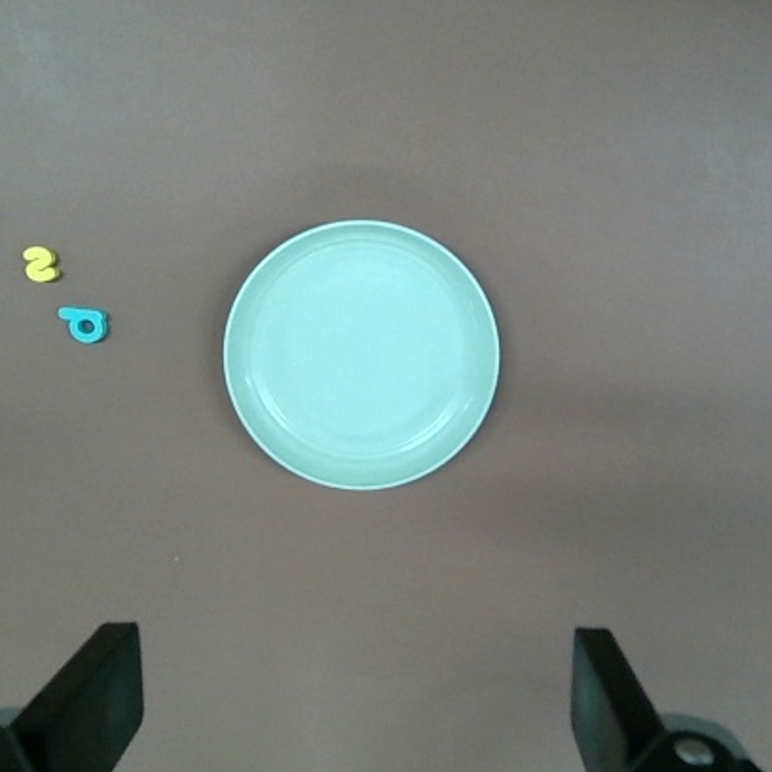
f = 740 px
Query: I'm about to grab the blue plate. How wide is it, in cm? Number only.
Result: 19.7
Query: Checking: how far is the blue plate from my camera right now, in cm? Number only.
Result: 54.7
